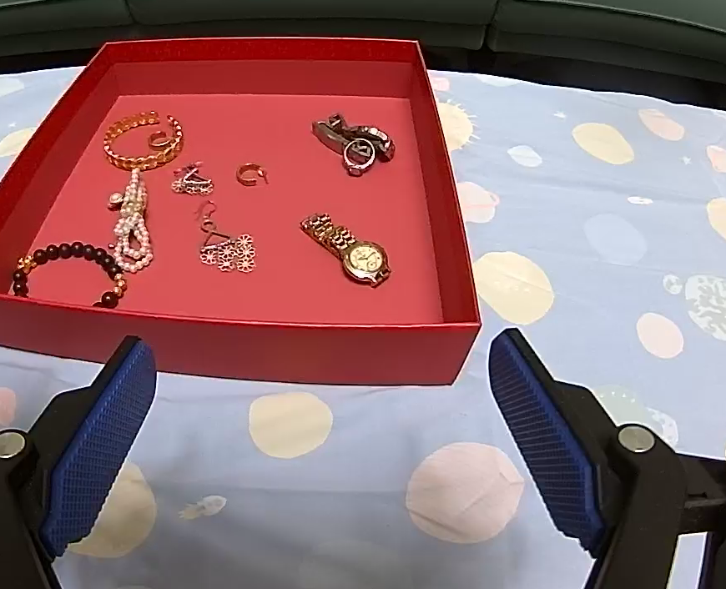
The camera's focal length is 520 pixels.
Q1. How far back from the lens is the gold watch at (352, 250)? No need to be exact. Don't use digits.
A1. Ten inches.

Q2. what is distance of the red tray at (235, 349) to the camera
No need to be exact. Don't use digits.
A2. Eight inches.

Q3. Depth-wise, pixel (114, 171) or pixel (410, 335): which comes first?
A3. Pixel (410, 335).

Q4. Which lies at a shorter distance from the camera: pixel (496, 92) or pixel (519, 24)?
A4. Pixel (496, 92).

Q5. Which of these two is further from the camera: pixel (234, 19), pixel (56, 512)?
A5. Pixel (234, 19).

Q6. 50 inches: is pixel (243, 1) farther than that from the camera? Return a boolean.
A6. False

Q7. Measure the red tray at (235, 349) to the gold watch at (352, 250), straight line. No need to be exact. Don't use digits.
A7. Three inches.

